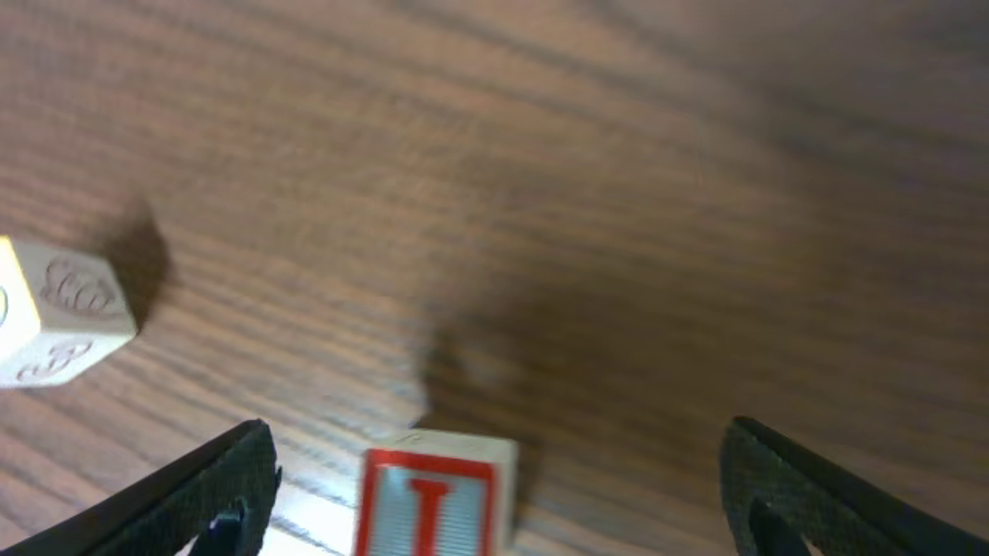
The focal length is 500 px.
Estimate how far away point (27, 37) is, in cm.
18.0
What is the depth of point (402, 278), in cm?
14.4
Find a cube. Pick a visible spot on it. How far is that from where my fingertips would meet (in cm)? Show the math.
Where the fingertips would meet: at (488, 459), depth ≈ 9.5 cm
Cube: at (67, 322), depth ≈ 13.1 cm
Ahead = object depth - fingertip depth = 13.1 - 9.5 = 3.6 cm
Right of the fingertips ≈ -11.2 cm
Down from the fingertips ≈ -2.3 cm
Total distance = √(ahead² + right² + down²) = √(3.6² + (-11.2)² + (-2.3)²) = 12.0 cm
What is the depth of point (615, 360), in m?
0.132
